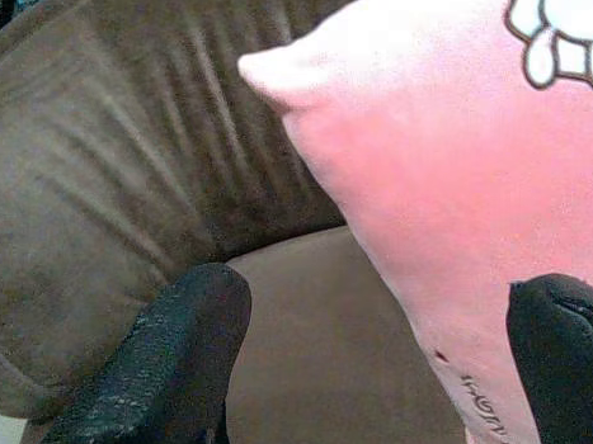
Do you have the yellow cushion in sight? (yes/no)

no

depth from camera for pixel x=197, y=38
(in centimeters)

Estimated at 62.9 centimeters.

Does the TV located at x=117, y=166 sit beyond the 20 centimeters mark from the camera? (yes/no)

I can't find the TV in this picture.

